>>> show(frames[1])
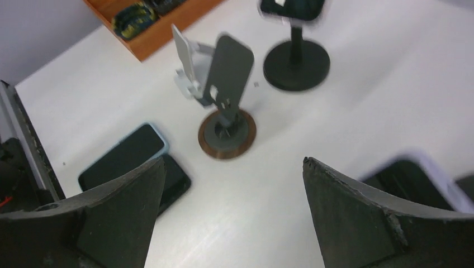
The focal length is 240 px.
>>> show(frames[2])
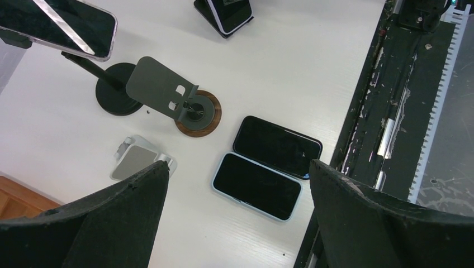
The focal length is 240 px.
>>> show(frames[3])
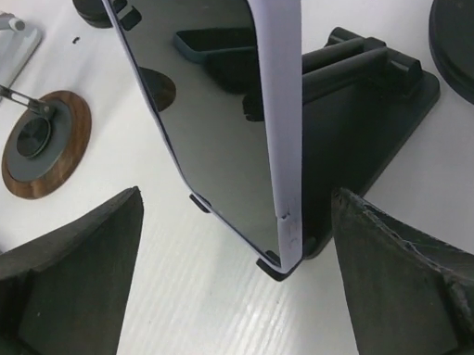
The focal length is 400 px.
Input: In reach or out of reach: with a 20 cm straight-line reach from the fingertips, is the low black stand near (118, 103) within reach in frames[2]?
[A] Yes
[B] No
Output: [B]
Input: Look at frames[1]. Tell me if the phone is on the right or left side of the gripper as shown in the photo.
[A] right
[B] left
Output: [B]
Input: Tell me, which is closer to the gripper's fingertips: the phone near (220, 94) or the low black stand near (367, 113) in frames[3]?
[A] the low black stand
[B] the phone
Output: [B]
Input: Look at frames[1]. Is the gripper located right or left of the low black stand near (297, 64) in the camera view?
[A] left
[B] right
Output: [A]
